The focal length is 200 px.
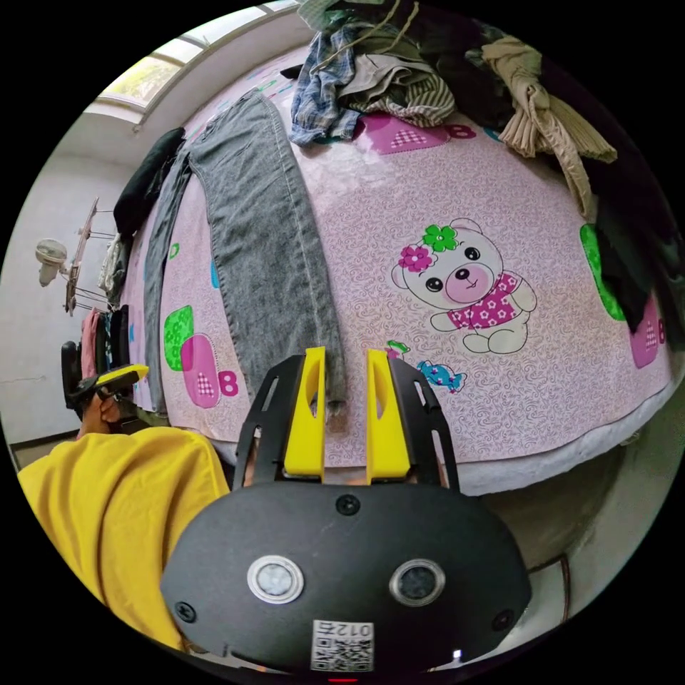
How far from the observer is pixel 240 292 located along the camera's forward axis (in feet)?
0.756

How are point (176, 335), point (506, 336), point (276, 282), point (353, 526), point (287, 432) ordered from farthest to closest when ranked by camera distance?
point (176, 335)
point (276, 282)
point (506, 336)
point (287, 432)
point (353, 526)

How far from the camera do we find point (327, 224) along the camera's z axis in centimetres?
19.2

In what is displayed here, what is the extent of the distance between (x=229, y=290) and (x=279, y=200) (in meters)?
0.136

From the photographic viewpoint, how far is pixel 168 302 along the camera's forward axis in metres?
0.307

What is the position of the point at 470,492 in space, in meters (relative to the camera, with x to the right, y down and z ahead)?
(0.132, 0.147, 0.147)

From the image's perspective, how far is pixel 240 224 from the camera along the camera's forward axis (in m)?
0.229

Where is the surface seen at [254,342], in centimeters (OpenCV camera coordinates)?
(-10.3, -0.7, 22.4)

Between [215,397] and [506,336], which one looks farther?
[215,397]

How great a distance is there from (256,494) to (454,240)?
21.6 cm

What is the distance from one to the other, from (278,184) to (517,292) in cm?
30.7

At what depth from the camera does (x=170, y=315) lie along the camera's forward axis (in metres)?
0.303

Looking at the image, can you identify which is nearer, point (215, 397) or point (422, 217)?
point (422, 217)

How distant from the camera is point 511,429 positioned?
5.19 inches

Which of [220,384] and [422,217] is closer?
[422,217]

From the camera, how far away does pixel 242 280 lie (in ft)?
0.750

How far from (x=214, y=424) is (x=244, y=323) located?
0.167 meters

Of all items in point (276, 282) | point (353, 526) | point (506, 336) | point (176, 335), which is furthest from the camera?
point (176, 335)

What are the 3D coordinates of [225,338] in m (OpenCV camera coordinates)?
(-0.157, -0.013, 0.244)

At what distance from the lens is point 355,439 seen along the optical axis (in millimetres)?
186

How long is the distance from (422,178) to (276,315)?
0.719ft

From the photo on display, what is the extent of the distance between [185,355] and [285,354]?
0.222 meters

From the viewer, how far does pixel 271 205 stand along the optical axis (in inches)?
8.36
